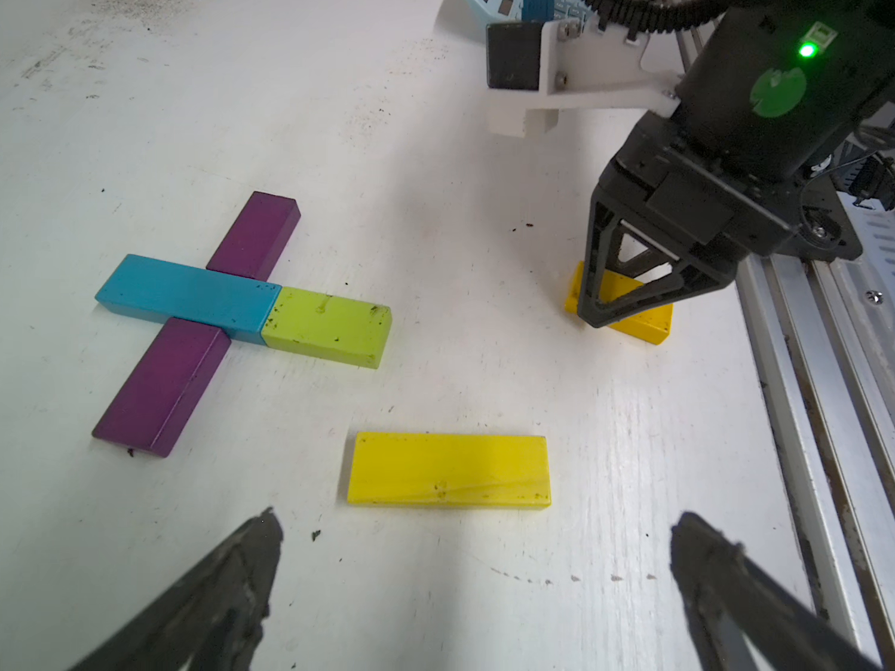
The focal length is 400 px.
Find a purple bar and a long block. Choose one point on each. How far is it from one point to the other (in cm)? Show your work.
Purple bar: at (251, 246), depth ≈ 23.6 cm
Long block: at (335, 328), depth ≈ 21.1 cm
Gap across the image ≈ 7.3 cm
Depth gap = 23.6 − 21.1 = 2.5 cm
Distance = √(gap across the image² + depth gap²) = √(7.3² + 2.5²) = 7.7 cm
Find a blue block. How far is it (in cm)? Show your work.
Location: (152, 288)
Opposite edges: (107, 280), (269, 314)
Span in pixels = √((269 − 107)² + (314 − 280)²) = 166 px
Real span ≈ 9.1 cm
Depth = focal length × real span ÷ span in pixels = 400 × 9.1 ÷ 166 = 21.9 cm
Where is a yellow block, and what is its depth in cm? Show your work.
Location: (411, 470)
Opposite edges: (351, 468), (548, 472)
Span in pixels = √((548 − 351)² + (472 − 468)²) = 197 px
Real span ≈ 8.9 cm
Depth = focal length × real span ÷ span in pixels = 400 × 8.9 ÷ 197 = 18.1 cm
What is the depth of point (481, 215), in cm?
27.9
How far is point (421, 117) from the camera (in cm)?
32.9
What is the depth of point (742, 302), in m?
0.270
